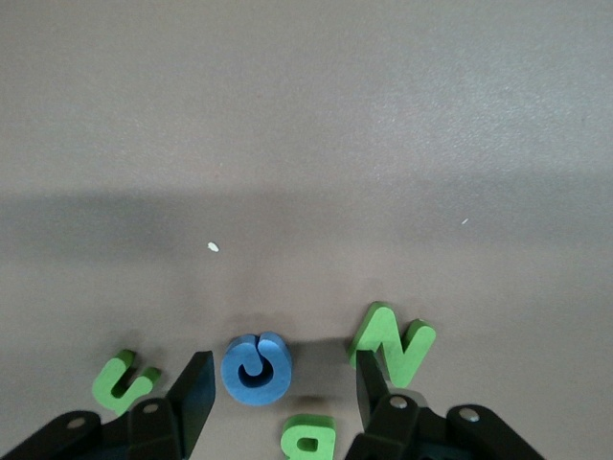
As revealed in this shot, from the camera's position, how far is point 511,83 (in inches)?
5.95

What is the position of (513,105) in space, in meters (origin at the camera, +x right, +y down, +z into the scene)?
(0.085, -0.052, 0.152)

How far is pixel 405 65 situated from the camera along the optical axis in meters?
0.150

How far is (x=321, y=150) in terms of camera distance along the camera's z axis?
0.155 m

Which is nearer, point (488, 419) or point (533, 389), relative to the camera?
point (488, 419)

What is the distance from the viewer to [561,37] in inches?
5.84

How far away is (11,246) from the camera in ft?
0.534

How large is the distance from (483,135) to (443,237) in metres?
0.045

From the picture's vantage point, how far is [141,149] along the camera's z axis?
0.156m

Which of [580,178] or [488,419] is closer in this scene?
[488,419]

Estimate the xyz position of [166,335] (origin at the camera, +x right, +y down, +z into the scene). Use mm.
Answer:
(-65, 48, 169)

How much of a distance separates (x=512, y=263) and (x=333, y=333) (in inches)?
3.36

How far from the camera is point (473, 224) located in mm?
160

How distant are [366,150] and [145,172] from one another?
0.094m

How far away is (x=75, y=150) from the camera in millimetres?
156

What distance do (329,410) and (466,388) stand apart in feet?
0.213

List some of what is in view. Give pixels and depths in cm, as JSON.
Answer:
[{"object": "round blue letter", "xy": [257, 368], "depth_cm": 16.1}, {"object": "green hooked letter", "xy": [106, 386], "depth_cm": 16.4}]

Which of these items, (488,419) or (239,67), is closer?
(488,419)
